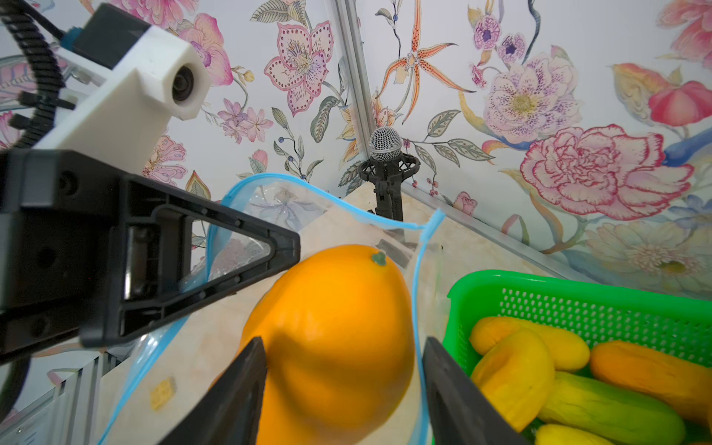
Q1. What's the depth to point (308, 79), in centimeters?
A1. About 53.5 cm.

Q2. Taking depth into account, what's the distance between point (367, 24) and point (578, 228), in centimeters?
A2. About 49.7 cm.

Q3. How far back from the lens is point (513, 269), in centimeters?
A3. About 41.7 cm.

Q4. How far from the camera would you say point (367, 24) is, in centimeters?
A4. About 49.5 cm.

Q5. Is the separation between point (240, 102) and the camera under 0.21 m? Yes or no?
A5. No.

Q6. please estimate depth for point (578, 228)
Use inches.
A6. About 14.6 in.

